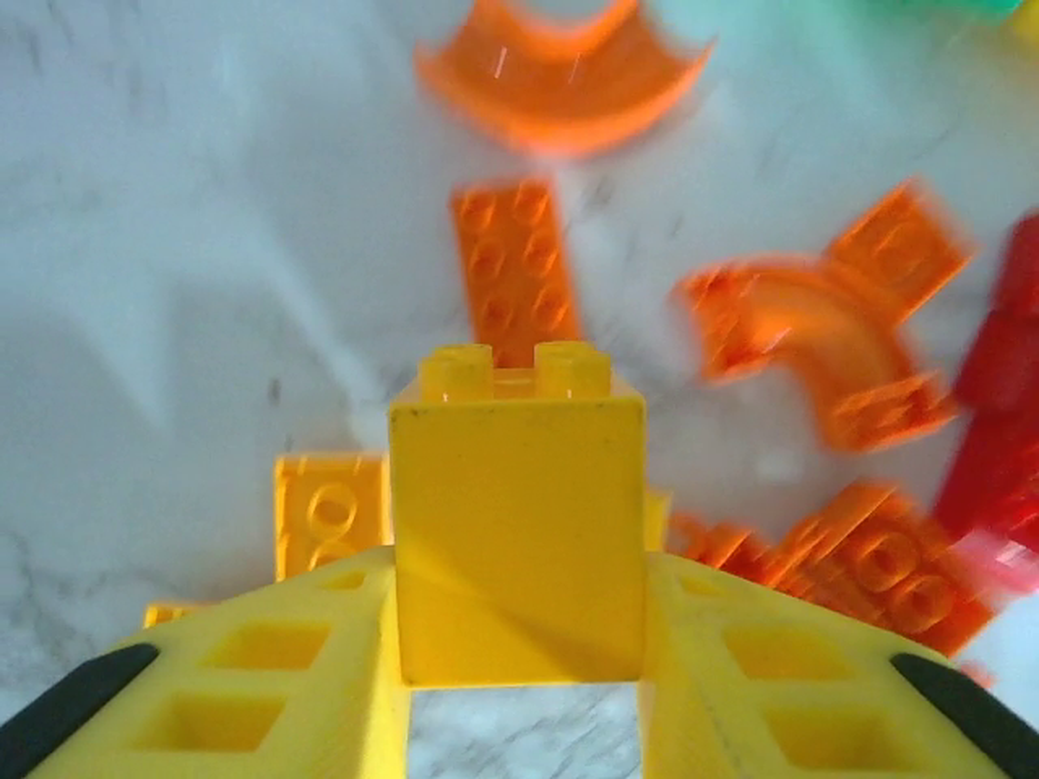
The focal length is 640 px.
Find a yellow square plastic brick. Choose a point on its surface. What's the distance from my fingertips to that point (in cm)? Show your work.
Where the fingertips would meet: pixel (523, 585), depth ≈ 9.5 cm
Yellow square plastic brick: pixel (517, 537), depth ≈ 8.2 cm
Forward = object depth - fingertip depth = 8.2 - 9.5 = -1.3 cm
Right of the fingertips ≈ -0.1 cm
Down from the fingertips ≈ -1.0 cm
Total distance = √(forward² + right² + down²) = √((-1.3)² + (-0.1)² + (-1.0)²) = 1.6 cm
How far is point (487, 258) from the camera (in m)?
0.186
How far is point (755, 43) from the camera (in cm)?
20.5
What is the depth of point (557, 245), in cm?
18.7
